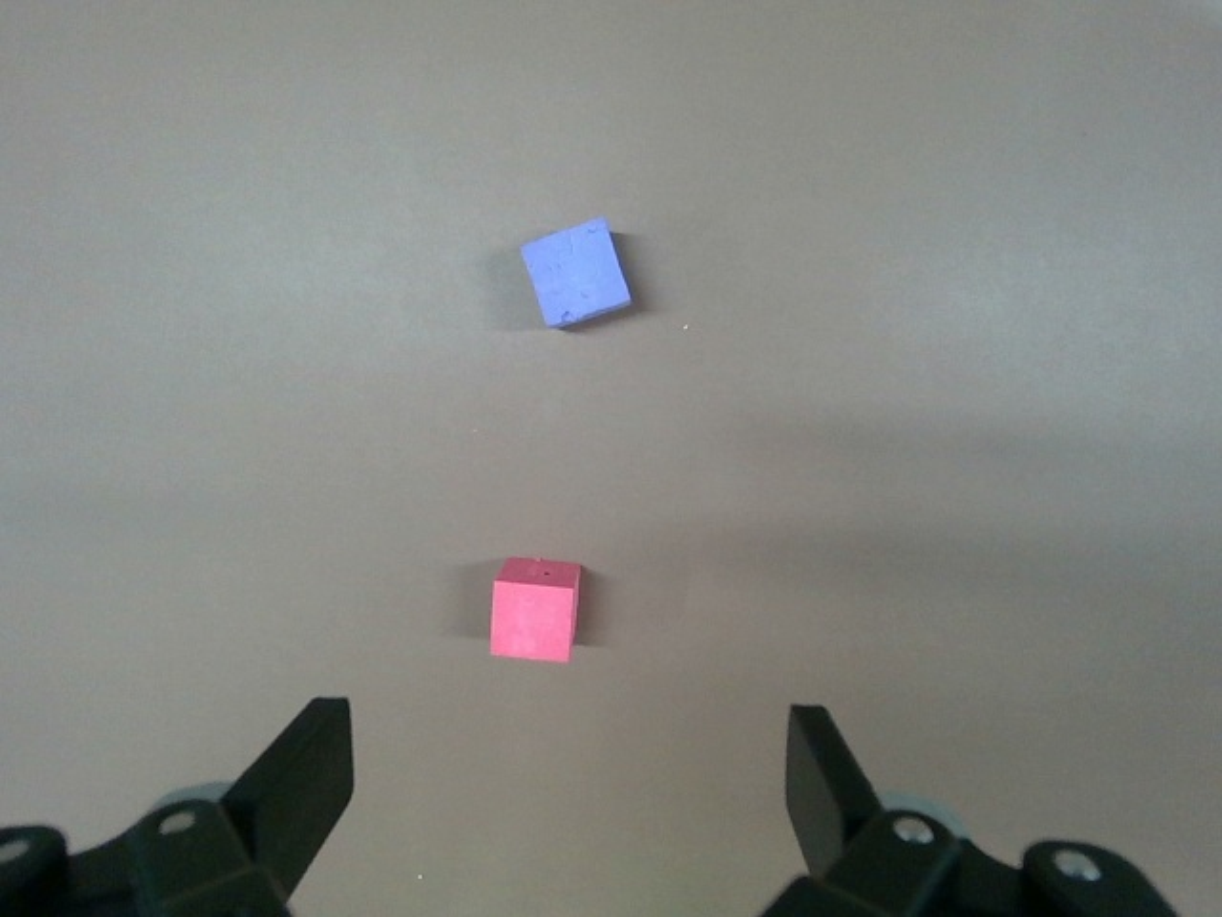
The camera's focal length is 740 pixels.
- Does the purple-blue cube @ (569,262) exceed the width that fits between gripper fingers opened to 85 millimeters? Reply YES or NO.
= NO
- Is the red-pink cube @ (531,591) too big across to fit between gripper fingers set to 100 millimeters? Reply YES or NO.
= NO
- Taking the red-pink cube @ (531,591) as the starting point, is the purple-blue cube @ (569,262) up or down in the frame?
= up
